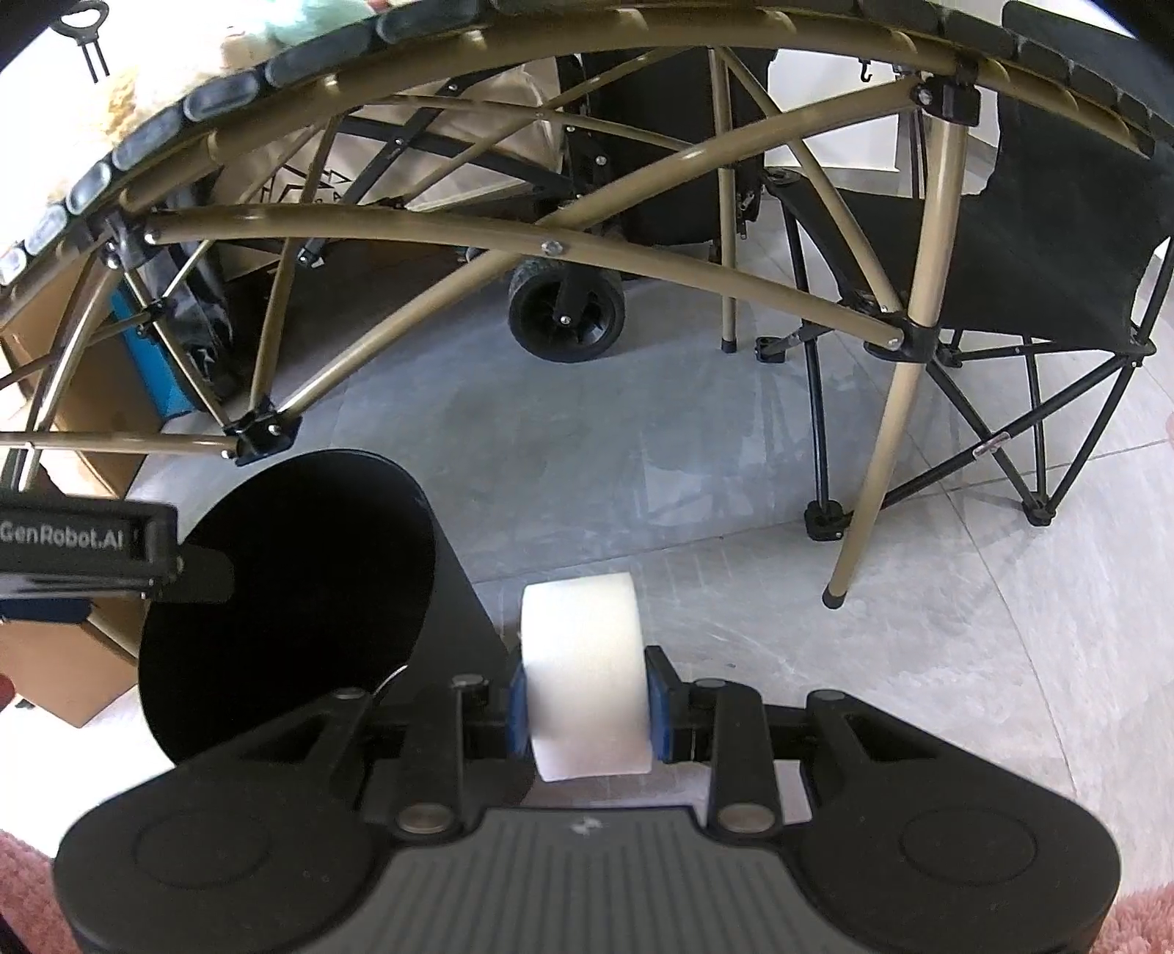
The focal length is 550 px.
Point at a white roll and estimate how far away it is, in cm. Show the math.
Position in the image: (580, 627)
Opposite edges: (576, 579), (593, 776)
Apparent span = √((593 − 576)² + (776 − 579)²) = 198 px
Physical span ≈ 4.9 cm
Distance from the camera = focal length × physical span / apparent span = 550 × 4.9 / 198 = 13.6 cm
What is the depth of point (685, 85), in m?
0.547
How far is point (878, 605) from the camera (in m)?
0.499
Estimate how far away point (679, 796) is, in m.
0.423
